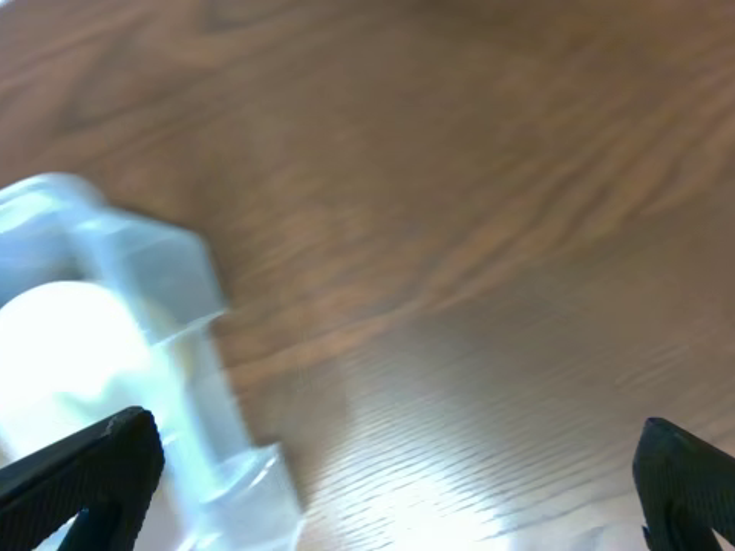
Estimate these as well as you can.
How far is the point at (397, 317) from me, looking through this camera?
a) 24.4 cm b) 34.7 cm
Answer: b
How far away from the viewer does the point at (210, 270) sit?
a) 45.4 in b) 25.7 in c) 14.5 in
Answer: c
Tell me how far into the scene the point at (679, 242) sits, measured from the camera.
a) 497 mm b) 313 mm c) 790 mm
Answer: b
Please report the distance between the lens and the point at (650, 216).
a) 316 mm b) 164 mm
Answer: a
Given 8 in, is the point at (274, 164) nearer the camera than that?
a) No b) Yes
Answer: a
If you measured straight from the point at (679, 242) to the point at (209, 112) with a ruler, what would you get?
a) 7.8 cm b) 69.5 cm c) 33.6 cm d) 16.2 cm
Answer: c
